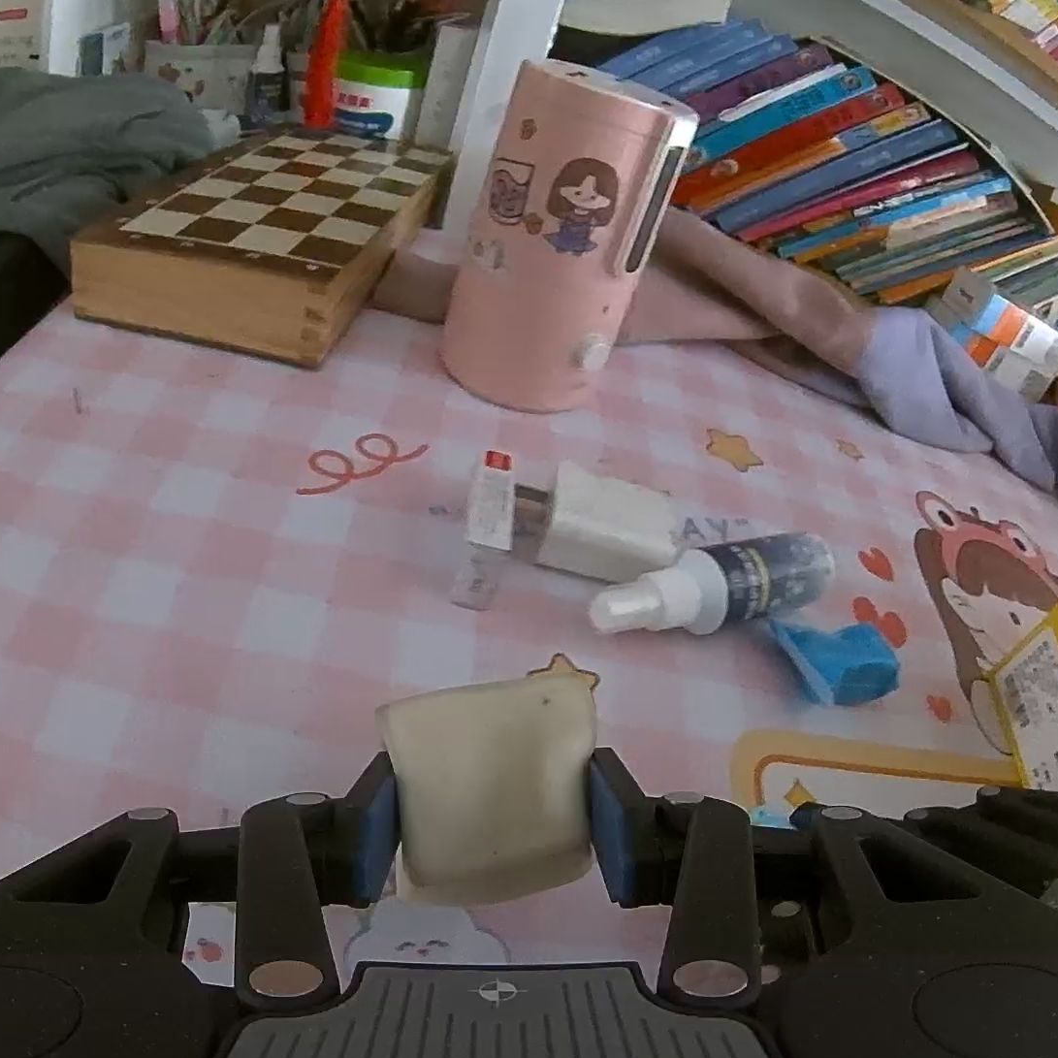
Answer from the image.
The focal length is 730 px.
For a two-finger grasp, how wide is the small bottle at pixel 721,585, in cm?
3.0 centimeters

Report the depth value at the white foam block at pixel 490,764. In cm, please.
13.9 centimeters

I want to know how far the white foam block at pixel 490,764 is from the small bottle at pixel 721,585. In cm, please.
15.0 centimeters

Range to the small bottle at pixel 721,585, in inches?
10.2 inches

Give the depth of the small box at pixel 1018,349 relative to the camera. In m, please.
0.497 meters

